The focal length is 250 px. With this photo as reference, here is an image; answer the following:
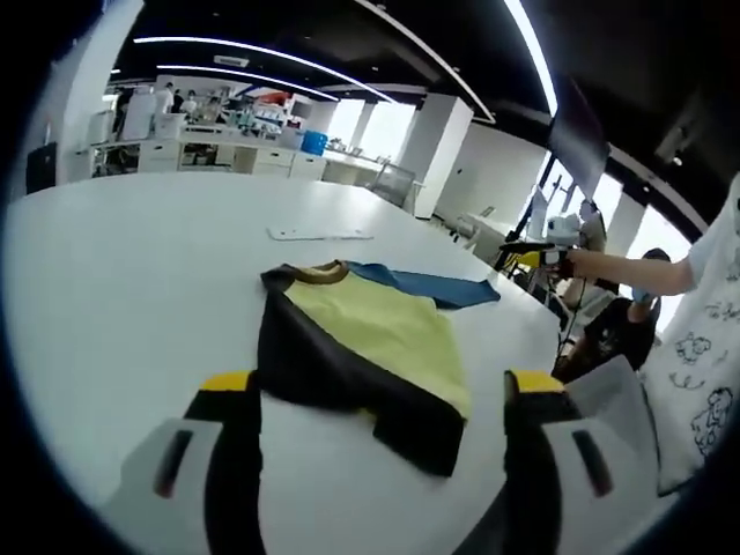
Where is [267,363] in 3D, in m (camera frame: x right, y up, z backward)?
(-0.120, -0.099, -0.226)

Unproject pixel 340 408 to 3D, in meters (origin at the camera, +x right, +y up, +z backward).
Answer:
(-0.042, -0.144, -0.222)

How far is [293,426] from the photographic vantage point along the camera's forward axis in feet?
0.61

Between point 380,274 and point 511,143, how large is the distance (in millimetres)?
5403

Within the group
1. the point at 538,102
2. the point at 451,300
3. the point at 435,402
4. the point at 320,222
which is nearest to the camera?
the point at 435,402

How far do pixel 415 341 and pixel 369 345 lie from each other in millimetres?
76

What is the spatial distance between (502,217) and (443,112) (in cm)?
246.1

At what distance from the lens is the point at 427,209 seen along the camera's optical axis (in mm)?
4878

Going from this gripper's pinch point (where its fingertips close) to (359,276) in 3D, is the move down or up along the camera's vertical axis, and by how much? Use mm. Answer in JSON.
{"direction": "up", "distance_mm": 38}

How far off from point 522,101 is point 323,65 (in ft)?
13.37

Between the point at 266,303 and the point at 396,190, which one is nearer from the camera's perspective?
the point at 266,303

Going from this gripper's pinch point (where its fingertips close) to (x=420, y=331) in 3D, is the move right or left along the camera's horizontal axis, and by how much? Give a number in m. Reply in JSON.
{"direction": "right", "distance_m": 0.066}

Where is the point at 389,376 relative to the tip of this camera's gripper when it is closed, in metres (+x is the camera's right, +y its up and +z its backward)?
(0.011, -0.060, -0.114)

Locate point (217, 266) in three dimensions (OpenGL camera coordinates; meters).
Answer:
(-0.267, 0.006, -0.336)

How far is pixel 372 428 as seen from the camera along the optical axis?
213mm

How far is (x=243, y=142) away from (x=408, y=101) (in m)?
4.77

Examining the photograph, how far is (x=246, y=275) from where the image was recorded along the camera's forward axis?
0.35m

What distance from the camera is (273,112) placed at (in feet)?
15.61

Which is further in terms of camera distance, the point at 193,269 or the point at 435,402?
the point at 193,269

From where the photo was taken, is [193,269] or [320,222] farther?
[320,222]

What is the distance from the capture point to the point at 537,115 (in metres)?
2.99

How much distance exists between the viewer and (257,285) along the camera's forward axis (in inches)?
13.42

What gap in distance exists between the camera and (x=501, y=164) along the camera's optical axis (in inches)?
174.64

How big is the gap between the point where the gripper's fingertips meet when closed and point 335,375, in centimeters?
12.8

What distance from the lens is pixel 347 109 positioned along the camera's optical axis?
19.759ft

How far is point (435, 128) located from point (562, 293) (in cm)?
373.6

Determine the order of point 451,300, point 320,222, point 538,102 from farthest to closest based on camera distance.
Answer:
point 538,102, point 320,222, point 451,300
